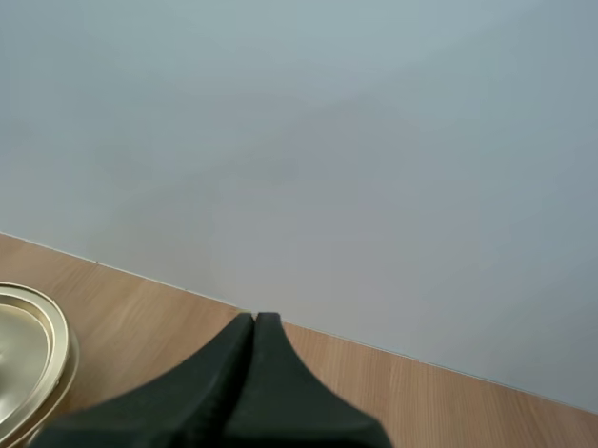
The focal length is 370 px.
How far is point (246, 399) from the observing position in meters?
0.064

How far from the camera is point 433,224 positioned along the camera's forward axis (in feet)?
1.201

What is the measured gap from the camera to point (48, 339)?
0.337 m

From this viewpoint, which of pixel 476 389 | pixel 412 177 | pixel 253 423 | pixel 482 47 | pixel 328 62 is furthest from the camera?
pixel 476 389

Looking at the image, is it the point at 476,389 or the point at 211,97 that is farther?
the point at 476,389

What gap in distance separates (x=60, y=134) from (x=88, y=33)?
5.13 inches

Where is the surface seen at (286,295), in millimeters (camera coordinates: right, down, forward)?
(-16, 90, 465)

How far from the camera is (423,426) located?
392mm

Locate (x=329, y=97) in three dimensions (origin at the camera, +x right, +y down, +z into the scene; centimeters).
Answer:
(2.7, -11.2, 32.8)

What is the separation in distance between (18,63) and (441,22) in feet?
1.374

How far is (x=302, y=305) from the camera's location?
46.8cm

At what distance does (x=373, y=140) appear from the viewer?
338mm

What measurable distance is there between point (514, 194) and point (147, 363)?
414 mm

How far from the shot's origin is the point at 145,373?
396 mm

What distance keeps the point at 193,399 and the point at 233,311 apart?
1.453 feet

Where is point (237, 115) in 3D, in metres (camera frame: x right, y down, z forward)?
(-0.059, -0.105, 0.358)

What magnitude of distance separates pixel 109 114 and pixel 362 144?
0.271 metres

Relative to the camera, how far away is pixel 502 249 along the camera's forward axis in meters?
0.361

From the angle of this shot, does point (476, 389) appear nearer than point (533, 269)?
No

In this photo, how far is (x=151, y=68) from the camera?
355 millimetres

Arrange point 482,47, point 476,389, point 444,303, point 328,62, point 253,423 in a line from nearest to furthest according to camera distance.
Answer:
point 253,423 → point 482,47 → point 328,62 → point 444,303 → point 476,389

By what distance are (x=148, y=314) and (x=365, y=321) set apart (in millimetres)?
273

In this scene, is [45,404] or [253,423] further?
[45,404]
